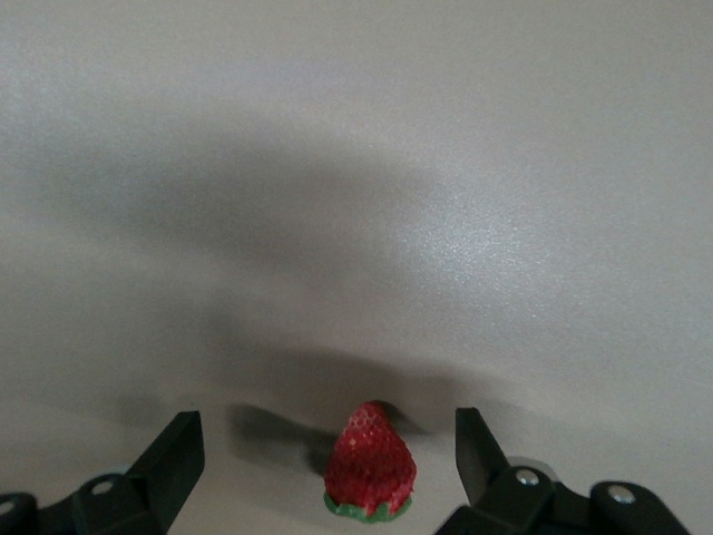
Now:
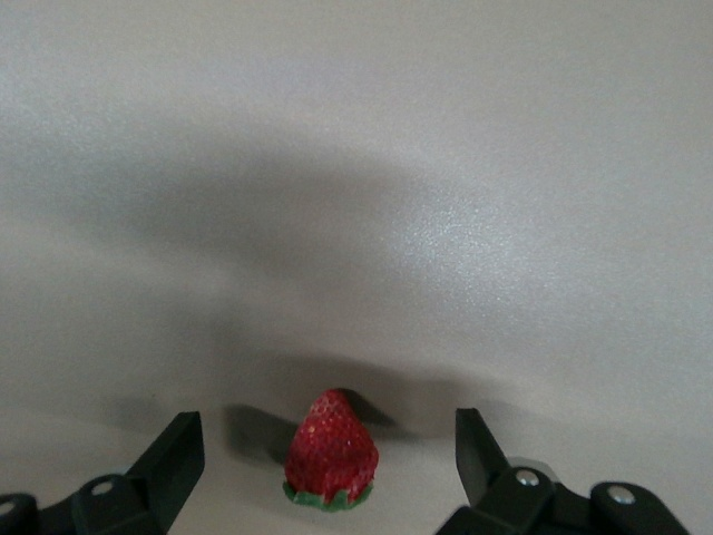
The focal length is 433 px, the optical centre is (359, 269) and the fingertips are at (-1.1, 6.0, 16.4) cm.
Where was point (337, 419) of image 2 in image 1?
[377, 431]
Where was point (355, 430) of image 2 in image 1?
[395, 443]
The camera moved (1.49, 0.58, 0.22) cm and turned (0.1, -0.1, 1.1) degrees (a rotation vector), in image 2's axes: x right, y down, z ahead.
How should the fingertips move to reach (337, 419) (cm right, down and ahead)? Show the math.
Match in image 1: (377, 431)
Lens distortion: small
With the camera's turn undone = (377, 431) rotated by (-0.1, 0.1, -1.1) degrees = (381, 431)
Shift in x = 381 - 337 = 44 px
Pixels from centre = 381 - 359 = 22 px
Depth = (focal length * move right - pixels from centre * move ahead) / shift = (433 * 1.49 - 22 * 0.22) / 44 = (645.17 - 4.84) / 44 = 640.33 / 44 = 14.6 cm
Right of the camera = (x - centre x) * depth / focal length = (337 - 359) * 14.6 / 433 = -0.7 cm
Down from the camera = (y - centre y) * depth / focal length = (419 - 269) * 14.6 / 433 = 5.1 cm
Offset = (right, down, depth) - fingertips = (-0.7, 5.1, 14.6) - (-1.1, 6.0, 16.4) = (0.4, -0.9, -1.8) cm
Is that point where the fingertips would close? maybe
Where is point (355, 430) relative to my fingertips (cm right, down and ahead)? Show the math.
Match in image 1: (395, 443)
Lens distortion: small
With the camera's turn undone = (395, 443) rotated by (-0.1, 0.1, -1.1) degrees = (399, 443)
Shift in x = 399 - 355 = 44 px
Pixels from centre = 399 - 359 = 40 px
Depth = (focal length * move right - pixels from centre * move ahead) / shift = (433 * 1.49 - 40 * 0.22) / 44 = (645.17 - 8.8) / 44 = 636.37 / 44 = 14.5 cm
Right of the camera = (x - centre x) * depth / focal length = (355 - 359) * 14.5 / 433 = -0.1 cm
Down from the camera = (y - centre y) * depth / focal length = (430 - 269) * 14.5 / 433 = 5.4 cm
Offset = (right, down, depth) - fingertips = (-0.1, 5.4, 14.5) - (-1.1, 6.0, 16.4) = (1.0, -0.6, -1.9) cm
Is that point where the fingertips would close? yes
